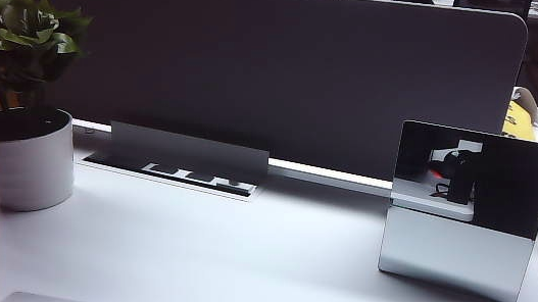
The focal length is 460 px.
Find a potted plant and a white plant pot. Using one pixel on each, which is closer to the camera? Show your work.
Potted plant: at (36, 39), depth ≈ 62.2 cm
White plant pot: at (32, 148), depth ≈ 72.1 cm
Compare the depths: 62.2 < 72.1
Closer to the camera: potted plant
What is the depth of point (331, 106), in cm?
87.6
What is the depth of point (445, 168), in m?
0.615
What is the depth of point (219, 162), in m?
0.966
